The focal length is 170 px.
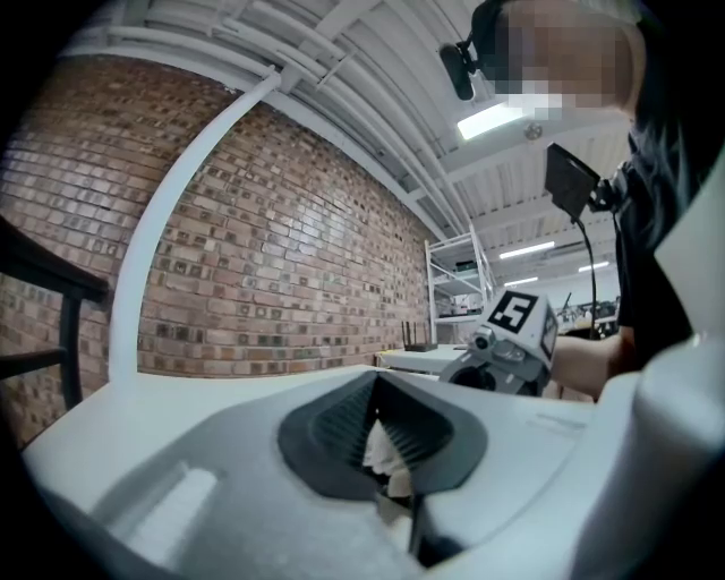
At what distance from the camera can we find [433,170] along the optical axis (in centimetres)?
181.0

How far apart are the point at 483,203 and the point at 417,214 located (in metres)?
1.50

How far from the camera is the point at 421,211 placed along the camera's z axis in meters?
2.19

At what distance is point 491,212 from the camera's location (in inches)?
103.37

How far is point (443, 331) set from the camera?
2.02 metres

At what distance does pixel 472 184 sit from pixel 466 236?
4.081ft

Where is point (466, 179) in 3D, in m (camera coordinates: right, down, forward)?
(1.531, -1.642, 2.072)

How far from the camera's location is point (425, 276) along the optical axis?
1.96 meters

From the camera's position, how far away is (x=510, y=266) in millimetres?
3956

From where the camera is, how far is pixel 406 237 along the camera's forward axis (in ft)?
5.79

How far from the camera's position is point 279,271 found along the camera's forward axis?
76.4 centimetres

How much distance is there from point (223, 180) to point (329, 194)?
2.137ft

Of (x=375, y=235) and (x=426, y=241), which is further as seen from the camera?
(x=426, y=241)

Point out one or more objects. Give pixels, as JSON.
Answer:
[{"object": "cloth", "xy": [385, 448]}]

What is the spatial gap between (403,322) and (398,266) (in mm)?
503

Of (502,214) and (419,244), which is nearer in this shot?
(419,244)

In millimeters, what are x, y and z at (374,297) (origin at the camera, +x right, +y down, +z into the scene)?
(78, 59, 1217)

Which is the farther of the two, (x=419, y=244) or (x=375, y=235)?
(x=419, y=244)
